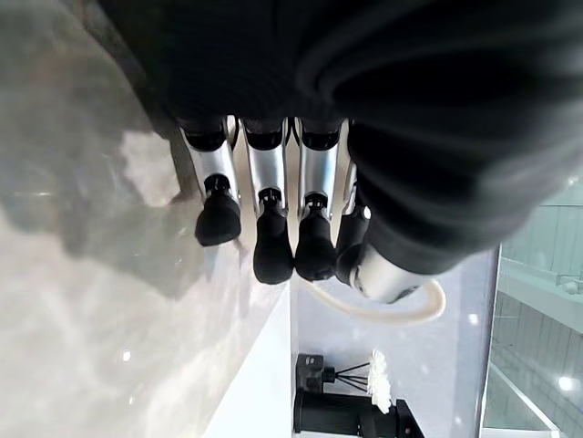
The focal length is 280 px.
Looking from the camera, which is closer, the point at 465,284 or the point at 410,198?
the point at 410,198

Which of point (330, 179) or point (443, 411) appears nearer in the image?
point (330, 179)

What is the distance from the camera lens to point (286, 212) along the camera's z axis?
149 millimetres

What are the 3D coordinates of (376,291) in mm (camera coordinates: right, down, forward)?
(28, 20, 103)

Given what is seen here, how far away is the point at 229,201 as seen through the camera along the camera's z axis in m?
0.12

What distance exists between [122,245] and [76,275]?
0.01m

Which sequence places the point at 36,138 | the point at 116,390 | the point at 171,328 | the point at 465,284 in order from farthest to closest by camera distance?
the point at 465,284
the point at 171,328
the point at 116,390
the point at 36,138

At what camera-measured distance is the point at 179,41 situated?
2.23 inches

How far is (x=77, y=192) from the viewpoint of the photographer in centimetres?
6.4

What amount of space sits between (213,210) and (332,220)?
2.62 inches

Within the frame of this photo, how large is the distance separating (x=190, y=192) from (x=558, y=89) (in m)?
0.11

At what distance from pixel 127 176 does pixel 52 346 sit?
0.04 meters

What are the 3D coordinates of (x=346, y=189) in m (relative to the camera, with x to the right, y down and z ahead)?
(0.028, -0.027, 0.163)

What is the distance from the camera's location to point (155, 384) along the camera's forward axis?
103 mm

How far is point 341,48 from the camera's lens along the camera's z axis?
0.159 feet

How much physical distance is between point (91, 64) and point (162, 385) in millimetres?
105

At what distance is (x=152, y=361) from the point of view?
3.95 inches

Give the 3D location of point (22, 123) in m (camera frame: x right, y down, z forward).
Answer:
(-0.050, -0.021, 0.051)

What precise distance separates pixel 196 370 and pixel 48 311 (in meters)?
0.09

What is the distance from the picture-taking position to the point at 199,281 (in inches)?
5.21

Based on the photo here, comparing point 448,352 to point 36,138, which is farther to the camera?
point 448,352

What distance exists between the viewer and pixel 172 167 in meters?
0.10

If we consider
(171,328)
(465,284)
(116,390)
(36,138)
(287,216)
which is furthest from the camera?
(465,284)
